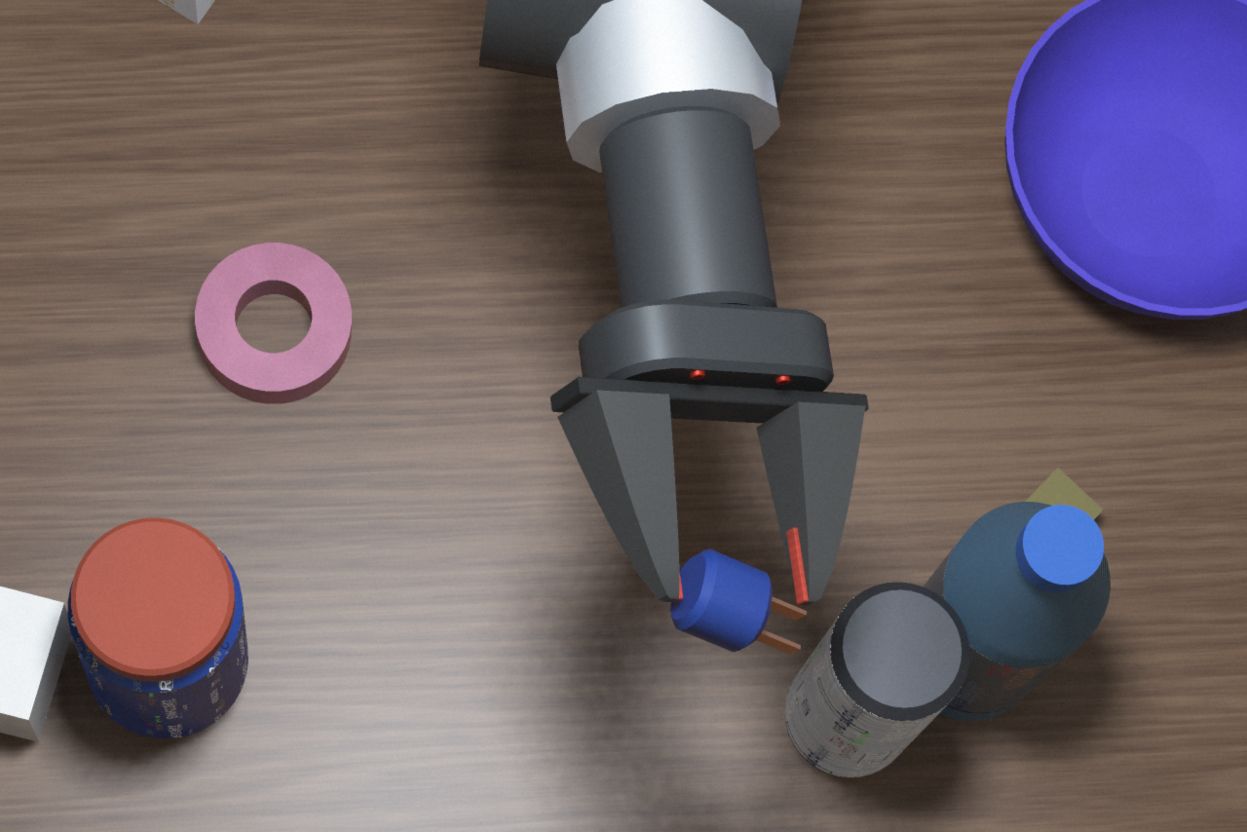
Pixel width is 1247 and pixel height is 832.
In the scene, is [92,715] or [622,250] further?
[92,715]

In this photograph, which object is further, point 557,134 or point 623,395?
point 557,134

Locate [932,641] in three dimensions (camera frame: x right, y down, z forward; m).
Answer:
(0.116, 0.084, 1.205)

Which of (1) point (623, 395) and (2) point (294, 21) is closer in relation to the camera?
(1) point (623, 395)

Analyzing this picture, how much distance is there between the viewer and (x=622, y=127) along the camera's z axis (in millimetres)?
1101

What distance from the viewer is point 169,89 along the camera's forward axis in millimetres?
1381

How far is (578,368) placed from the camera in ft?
4.471

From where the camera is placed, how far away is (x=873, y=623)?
1.205m

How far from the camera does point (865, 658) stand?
1201mm

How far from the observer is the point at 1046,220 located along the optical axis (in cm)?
138.2

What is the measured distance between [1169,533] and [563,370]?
266 mm

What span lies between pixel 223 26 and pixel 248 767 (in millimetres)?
324

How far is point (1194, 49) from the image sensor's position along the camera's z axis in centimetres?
139.9

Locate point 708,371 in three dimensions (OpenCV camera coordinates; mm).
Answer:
(28, -15, 1067)

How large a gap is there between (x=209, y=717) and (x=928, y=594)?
295 millimetres

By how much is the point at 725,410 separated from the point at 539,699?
10.59 inches

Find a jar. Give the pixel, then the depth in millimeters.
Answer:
[159,627], 1192 millimeters

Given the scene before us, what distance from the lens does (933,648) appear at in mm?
1204
